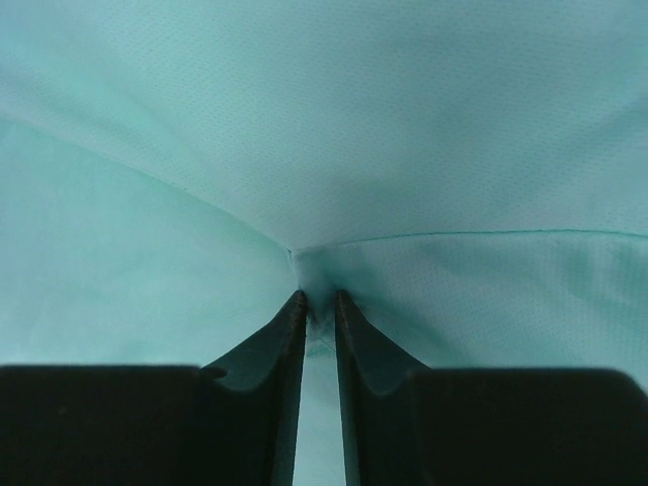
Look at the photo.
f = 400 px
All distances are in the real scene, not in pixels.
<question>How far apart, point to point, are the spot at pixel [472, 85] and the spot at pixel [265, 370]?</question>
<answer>Best guess: 0.087 m.</answer>
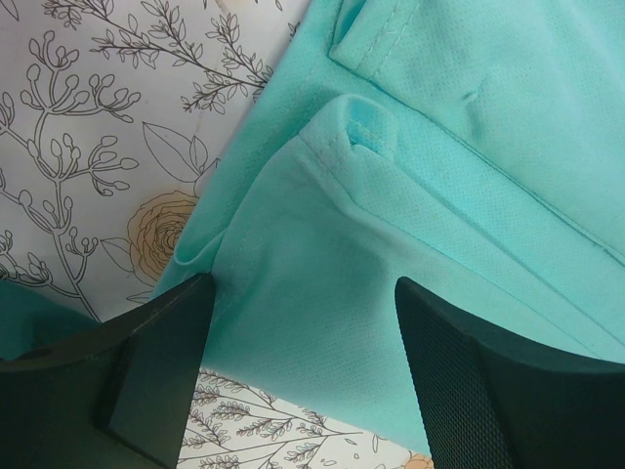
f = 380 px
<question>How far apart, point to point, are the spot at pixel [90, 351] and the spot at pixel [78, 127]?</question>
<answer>Best guess: 0.088 m.</answer>
